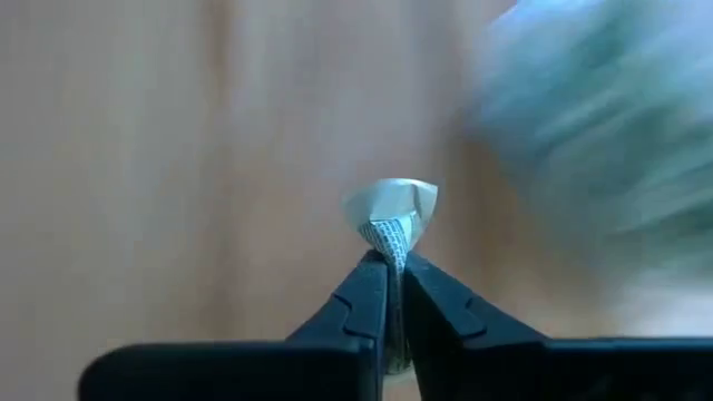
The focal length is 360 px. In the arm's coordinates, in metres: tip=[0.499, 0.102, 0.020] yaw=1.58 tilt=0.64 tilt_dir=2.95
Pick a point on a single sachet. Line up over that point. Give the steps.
Single sachet: pixel (392, 215)
Going straight down, the gripper lands at: (378, 270)
Offset right in the picture: about -0.004 m
Offset up in the picture: about 0.012 m
Picture right, in the arm's axes = (cos(yaw), sin(yaw)) = (cos(1.58), sin(1.58)) = (-0.009, 1.000)
Picture up, in the arm's axes = (-sin(yaw), cos(yaw)) = (-1.000, -0.009)
Move = offset right * picture right + offset up * picture up = -0.004 * (-0.009, 1.000) + 0.012 * (-1.000, -0.009) = (-0.012, -0.004) m
Target = tip + move = (0.499, 0.102) + (-0.012, -0.004) = (0.487, 0.098) m
Length of the move = sqrt((-0.012)^2 + (-0.004)^2) = 0.013 m
Lined up before the move (within 0.02 m)? 0.013 < 0.02, so yes
